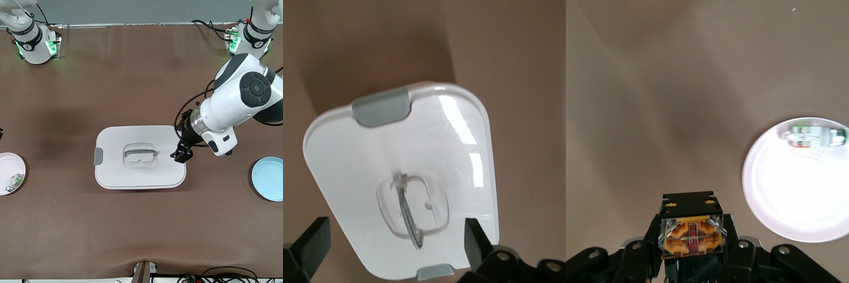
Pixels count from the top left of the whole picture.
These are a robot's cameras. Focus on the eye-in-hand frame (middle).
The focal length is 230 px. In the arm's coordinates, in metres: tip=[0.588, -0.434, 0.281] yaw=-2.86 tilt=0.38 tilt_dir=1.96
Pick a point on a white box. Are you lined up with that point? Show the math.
White box: at (363, 148)
Going straight down, the gripper lands at: (398, 146)
Error right in the picture ~ -0.043 m
Error up in the picture ~ -0.002 m
Picture right, in the arm's axes = (cos(yaw), sin(yaw)) = (cos(-2.86), sin(-2.86)) = (-0.961, -0.278)
Picture up, in the arm's axes = (-sin(yaw), cos(yaw)) = (0.278, -0.961)
Move = error right * picture right + error up * picture up = -0.043 * (-0.961, -0.278) + (-0.002) * (0.278, -0.961) = (0.041, 0.014) m
Target = tip + move = (0.588, -0.434) + (0.041, 0.014) = (0.629, -0.420) m
Length of the move = sqrt(0.041**2 + 0.014**2) = 0.043 m
Lined up (within 0.02 m)? 0.043 >= 0.02, so no
